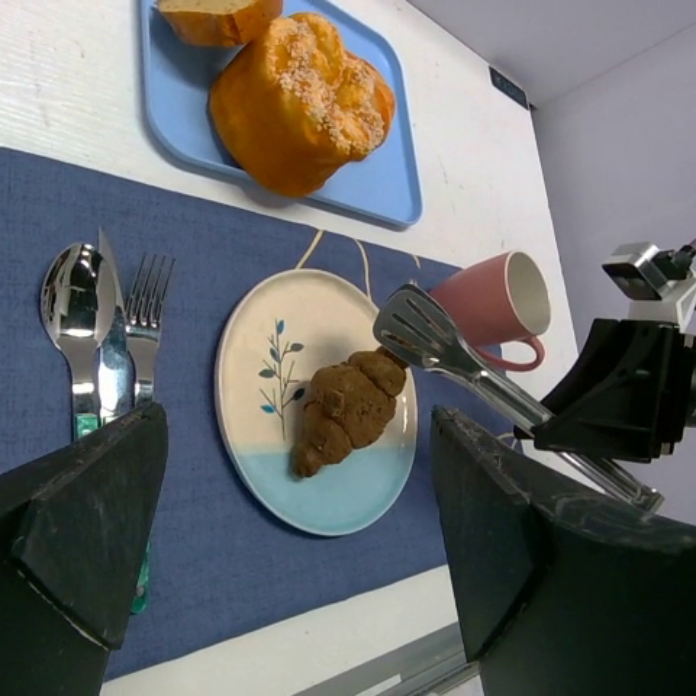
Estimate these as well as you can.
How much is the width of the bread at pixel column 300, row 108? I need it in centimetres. 12.7
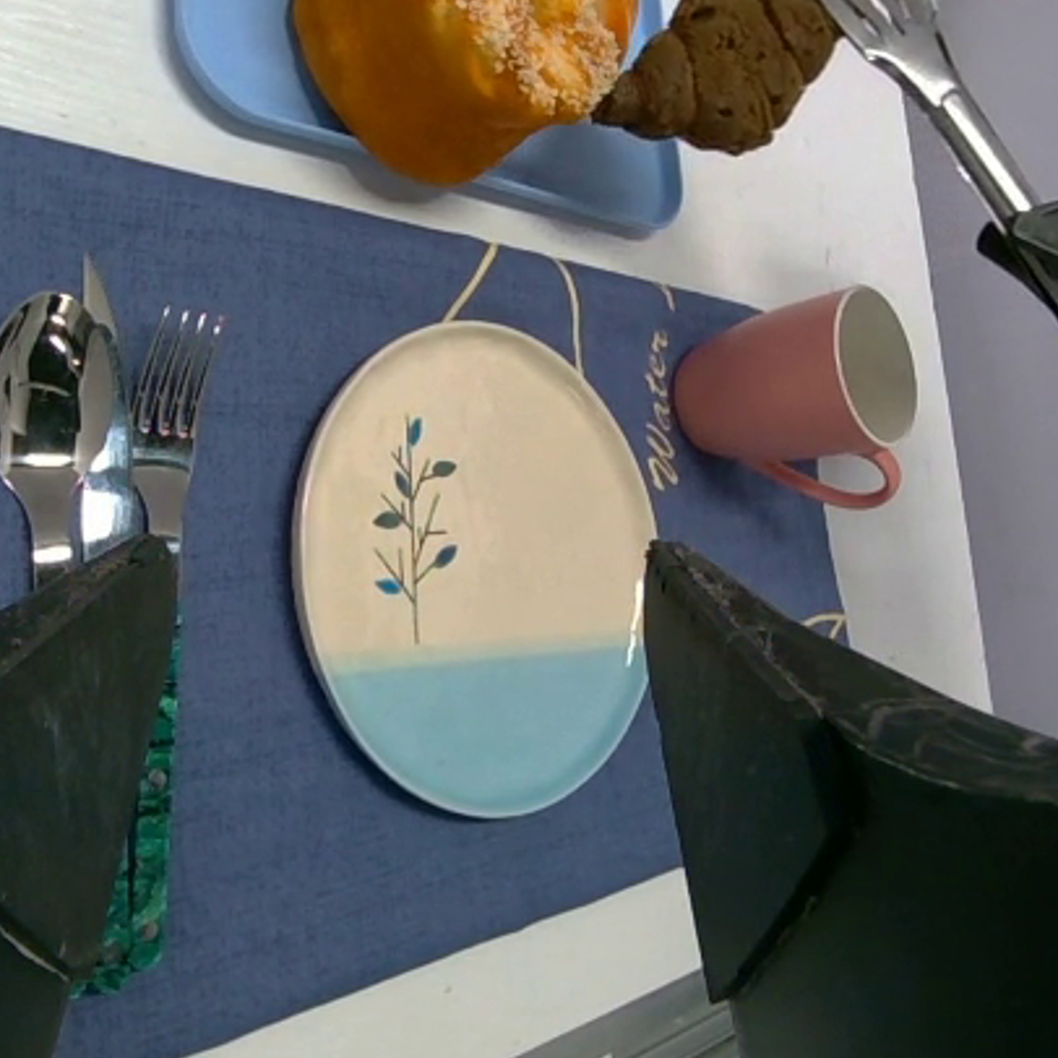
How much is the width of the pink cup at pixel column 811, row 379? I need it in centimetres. 11.5
